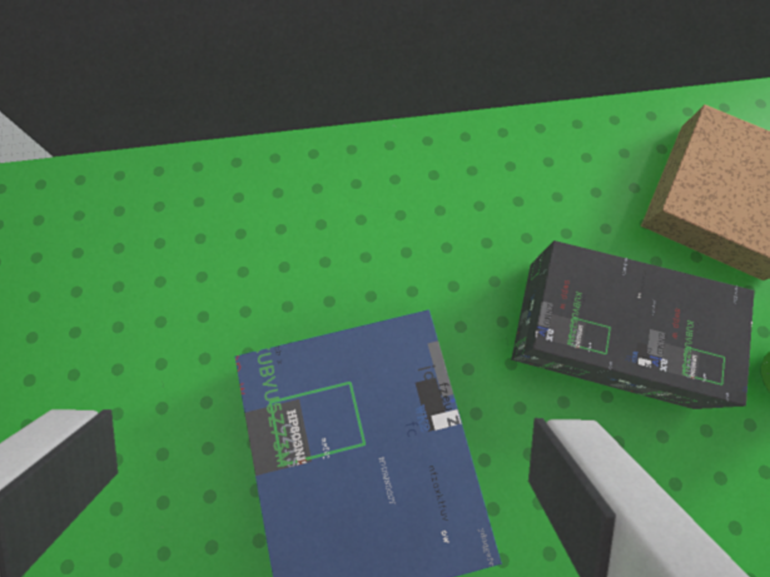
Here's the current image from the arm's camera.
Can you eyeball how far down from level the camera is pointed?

Approx. 74°

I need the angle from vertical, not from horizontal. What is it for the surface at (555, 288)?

Approx. 90°

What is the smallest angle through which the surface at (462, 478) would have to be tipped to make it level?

Approx. 0°

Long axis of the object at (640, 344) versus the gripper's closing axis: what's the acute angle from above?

Approx. 14°

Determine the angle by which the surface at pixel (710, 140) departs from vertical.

Approx. 90°

